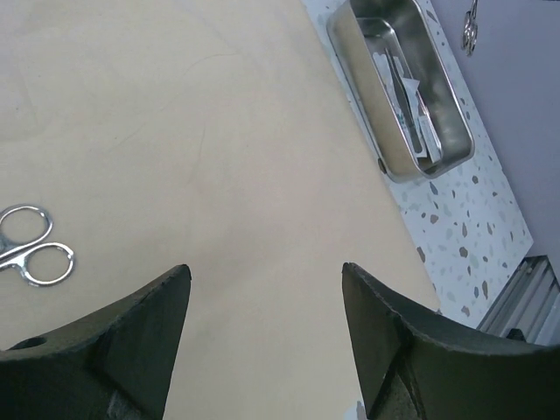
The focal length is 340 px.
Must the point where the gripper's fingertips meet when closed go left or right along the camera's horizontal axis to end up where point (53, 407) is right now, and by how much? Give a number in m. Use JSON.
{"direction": "left", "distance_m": 0.032}

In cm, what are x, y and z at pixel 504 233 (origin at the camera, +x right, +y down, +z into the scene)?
(36.0, 3.3, 55.5)

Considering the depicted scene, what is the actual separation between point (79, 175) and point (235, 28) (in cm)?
20.5

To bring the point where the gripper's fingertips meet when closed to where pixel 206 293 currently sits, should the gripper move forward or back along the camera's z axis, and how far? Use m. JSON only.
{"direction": "forward", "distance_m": 0.107}

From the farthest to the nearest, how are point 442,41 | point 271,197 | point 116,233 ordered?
point 442,41, point 271,197, point 116,233

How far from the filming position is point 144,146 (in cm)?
25.4

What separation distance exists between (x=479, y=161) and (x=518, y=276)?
200 mm

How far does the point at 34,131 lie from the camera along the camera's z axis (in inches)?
8.52

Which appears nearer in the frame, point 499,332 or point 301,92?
point 301,92

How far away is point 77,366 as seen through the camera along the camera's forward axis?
65mm

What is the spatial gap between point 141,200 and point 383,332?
205mm

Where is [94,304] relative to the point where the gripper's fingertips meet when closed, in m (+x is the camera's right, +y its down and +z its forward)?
(-0.113, 0.033, 0.066)

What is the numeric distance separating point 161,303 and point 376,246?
0.295 m

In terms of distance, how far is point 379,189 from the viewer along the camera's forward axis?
0.392m

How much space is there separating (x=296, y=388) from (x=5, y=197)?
24.7cm

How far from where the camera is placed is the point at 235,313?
0.265 meters

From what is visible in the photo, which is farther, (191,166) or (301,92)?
(301,92)

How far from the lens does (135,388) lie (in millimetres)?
90

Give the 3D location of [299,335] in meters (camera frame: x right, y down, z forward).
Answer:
(0.012, 0.105, 0.293)

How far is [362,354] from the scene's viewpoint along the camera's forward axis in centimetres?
11.4

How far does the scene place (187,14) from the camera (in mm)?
300

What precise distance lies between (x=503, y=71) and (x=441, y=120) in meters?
0.183

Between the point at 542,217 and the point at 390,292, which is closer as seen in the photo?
the point at 390,292

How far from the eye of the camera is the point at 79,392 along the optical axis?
6.5 cm

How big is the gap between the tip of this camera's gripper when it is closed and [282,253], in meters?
0.153

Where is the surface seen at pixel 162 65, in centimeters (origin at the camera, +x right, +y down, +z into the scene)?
(-10.1, -12.0, 27.6)

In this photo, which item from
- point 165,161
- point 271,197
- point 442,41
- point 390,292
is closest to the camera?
point 390,292
